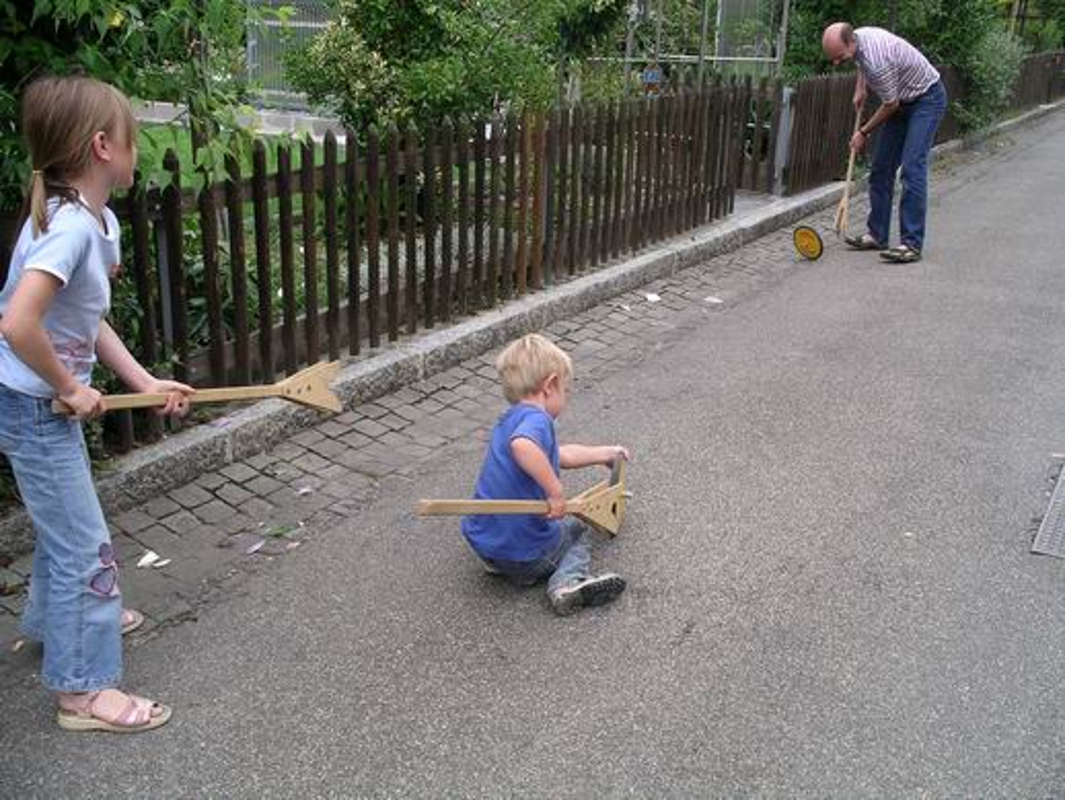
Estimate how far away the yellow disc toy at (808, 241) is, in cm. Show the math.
Edges: (808, 225), (808, 261)
Real size ≈ 28.4 cm
Apparent size = 261 − 225 = 36 px
Focal length ≈ 1040 px
Distance from the camera = focal length × real size ÷ apparent size = 1040 × 28.4 ÷ 36 = 820.4 cm
